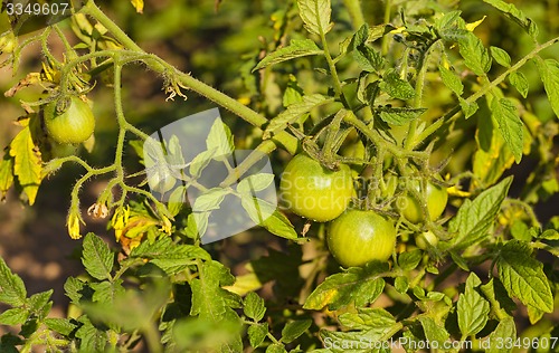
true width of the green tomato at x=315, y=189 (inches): 1.8
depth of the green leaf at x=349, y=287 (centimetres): 74.2
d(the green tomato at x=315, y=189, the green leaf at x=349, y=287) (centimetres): 7.0
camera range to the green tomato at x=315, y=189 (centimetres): 72.5
